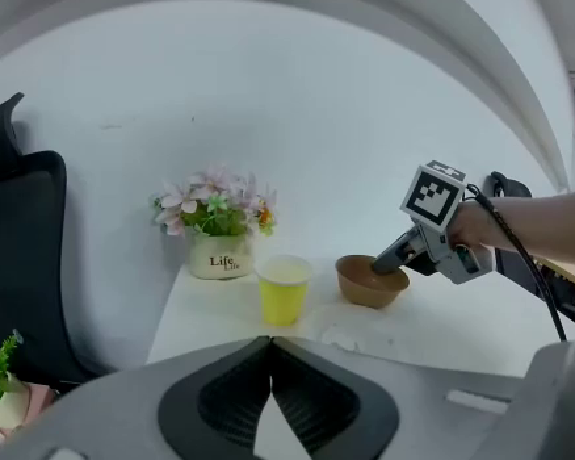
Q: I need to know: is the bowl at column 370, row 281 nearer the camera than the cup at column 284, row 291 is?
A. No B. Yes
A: A. No
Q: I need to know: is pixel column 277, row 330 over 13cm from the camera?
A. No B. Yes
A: B. Yes
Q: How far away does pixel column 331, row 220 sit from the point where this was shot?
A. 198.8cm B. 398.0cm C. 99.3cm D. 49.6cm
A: D. 49.6cm
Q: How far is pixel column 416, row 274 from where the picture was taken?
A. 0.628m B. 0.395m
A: B. 0.395m
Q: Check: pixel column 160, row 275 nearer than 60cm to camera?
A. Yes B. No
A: A. Yes
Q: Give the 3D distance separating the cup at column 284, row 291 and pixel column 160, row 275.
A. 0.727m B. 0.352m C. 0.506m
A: B. 0.352m
